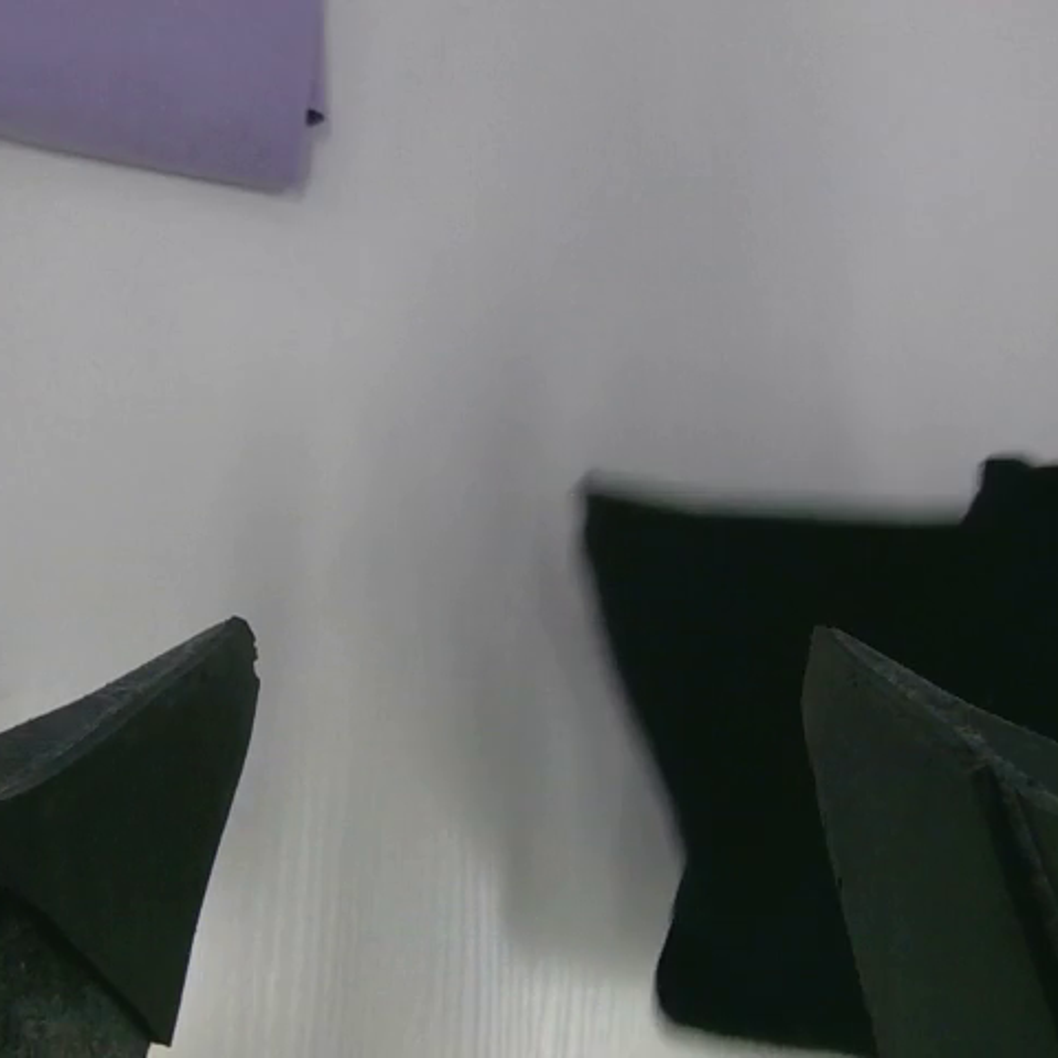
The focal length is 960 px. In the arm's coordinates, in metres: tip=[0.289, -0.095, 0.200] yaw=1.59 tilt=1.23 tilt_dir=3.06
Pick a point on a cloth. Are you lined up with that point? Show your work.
Cloth: at (170, 87)
Where the gripper would land if lowered straight down: (370, 761)
Error right in the picture ≈ -0.092 m
Error up in the picture ≈ 0.229 m
Picture right, in the arm's axes = (cos(yaw), sin(yaw)) = (cos(1.59), sin(1.59)) = (-0.019, 1.000)
Picture up, in the arm's axes = (-sin(yaw), cos(yaw)) = (-1.000, -0.019)
Move = error right × picture right + error up × picture up = -0.092 × (-0.019, 1.000) + 0.229 × (-1.000, -0.019) = (-0.227, -0.096) m
Goal = tip + move = (0.289, -0.095) + (-0.227, -0.096) = (0.062, -0.191) m
Distance to move = √((-0.227)² + (-0.096)²) = 0.246 m
Lined up (within 0.02 m)? 0.246 ≥ 0.02, so no
